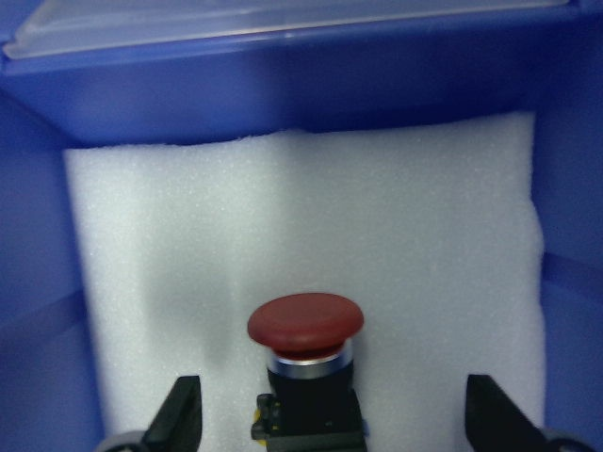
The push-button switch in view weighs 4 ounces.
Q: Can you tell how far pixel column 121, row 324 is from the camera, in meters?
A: 0.168 metres
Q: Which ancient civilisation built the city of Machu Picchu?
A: Machu Picchu was built by the Inca civilisation in the fifteenth century.
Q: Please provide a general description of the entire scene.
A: The photo looks into a blue container lined with a sheet of white foam. A push-button switch with a red mushroom-shaped cap and a black body rests near the bottom centre of the view. The dark tips of a gripper are visible on either side of it.
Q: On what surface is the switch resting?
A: White foam inside a blue bin.
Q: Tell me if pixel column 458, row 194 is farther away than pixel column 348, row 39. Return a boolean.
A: True
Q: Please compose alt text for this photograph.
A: A red mushroom-head push button lies on white foam in a blue bin, between two dark gripper fingers.
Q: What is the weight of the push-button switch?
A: 4 ounces.
